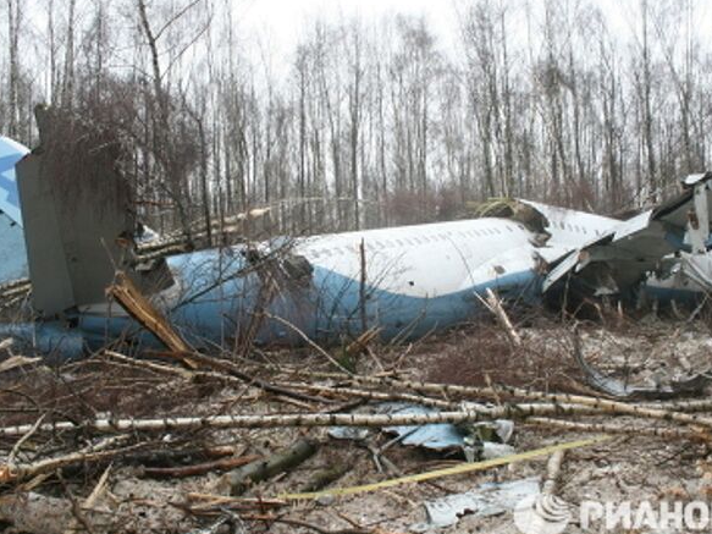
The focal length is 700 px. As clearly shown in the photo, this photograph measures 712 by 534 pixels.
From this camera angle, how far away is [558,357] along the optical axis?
759 cm

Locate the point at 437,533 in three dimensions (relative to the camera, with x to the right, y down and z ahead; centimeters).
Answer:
(48, 155, 409)

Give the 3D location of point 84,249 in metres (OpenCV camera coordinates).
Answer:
(-3.17, -0.20, 8.36)

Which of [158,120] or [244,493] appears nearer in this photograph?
[244,493]

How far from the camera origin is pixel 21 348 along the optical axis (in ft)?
28.9

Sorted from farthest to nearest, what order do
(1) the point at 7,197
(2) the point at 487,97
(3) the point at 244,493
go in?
(2) the point at 487,97, (1) the point at 7,197, (3) the point at 244,493

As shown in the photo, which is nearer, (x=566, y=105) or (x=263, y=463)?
(x=263, y=463)

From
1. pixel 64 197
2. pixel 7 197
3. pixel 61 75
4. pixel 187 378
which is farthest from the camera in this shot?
pixel 61 75

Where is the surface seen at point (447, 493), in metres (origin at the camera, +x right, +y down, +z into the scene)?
(0.62, 1.52, 4.71)

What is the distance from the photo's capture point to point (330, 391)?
543 cm

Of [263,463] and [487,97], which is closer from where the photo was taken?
[263,463]

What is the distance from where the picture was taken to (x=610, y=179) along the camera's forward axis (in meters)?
34.9

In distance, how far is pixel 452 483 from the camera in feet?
16.1

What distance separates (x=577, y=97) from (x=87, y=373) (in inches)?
1291

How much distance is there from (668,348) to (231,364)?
19.6 ft

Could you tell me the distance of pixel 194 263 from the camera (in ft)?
30.9

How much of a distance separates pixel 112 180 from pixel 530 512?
625 centimetres

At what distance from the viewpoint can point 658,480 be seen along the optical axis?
4.48m

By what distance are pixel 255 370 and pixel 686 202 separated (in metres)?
7.22

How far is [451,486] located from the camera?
4.84m

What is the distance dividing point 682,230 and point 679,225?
0.18m

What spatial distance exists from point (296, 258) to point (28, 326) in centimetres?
342

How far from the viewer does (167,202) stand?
32.9ft
